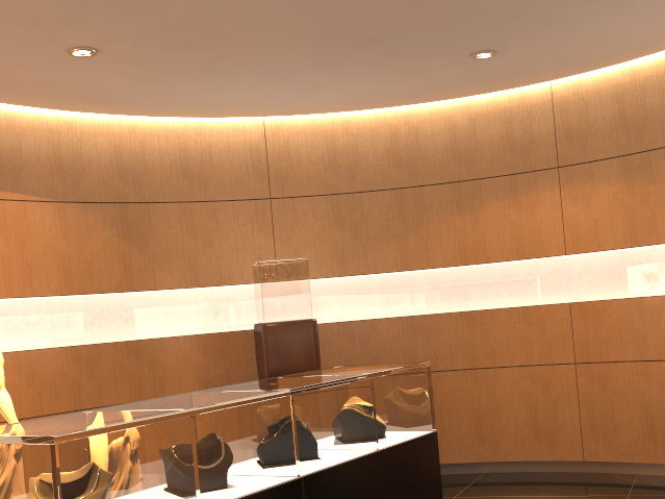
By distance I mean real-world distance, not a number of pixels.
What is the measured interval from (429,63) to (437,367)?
2.76 meters

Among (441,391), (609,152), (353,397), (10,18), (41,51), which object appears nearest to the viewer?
(353,397)

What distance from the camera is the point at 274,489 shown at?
370cm

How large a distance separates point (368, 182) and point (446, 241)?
0.88m

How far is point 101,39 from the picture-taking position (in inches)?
227

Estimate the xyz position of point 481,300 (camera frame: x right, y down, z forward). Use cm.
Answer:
(132, 45, 809)

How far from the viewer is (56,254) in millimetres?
7410

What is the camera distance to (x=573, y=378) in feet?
25.2

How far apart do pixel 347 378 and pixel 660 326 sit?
3.88 metres

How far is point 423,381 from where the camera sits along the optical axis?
15.9 feet

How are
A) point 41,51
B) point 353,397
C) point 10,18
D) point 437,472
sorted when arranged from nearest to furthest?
point 353,397
point 437,472
point 10,18
point 41,51

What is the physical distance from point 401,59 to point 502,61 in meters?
0.83

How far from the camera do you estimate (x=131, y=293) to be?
25.5 ft

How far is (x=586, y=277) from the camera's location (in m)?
7.64

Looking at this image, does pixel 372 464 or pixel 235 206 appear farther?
pixel 235 206

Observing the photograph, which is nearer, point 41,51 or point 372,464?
point 372,464

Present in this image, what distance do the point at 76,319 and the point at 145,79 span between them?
2.03 m

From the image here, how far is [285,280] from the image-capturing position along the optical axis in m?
7.45

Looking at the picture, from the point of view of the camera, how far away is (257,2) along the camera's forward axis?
17.5 ft

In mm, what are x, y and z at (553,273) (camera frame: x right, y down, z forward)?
(1884, 204, 7804)

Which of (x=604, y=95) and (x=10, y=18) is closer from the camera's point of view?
(x=10, y=18)

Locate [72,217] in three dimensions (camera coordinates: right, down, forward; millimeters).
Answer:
(-2085, -254, 7541)

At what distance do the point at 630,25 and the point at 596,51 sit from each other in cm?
62
